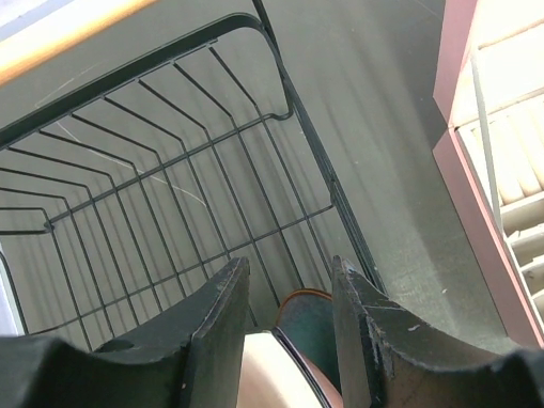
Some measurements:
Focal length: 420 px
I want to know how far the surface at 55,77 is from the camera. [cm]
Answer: Estimated at 46.1 centimetres.
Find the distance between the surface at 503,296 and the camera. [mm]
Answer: The surface at 503,296 sits about 305 millimetres away.
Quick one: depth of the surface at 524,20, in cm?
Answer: The surface at 524,20 sits about 23.6 centimetres away.
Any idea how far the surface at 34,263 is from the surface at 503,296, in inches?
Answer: That's roughly 17.3 inches.
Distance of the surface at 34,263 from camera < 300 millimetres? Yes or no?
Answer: no
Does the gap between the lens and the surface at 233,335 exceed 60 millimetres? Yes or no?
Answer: yes
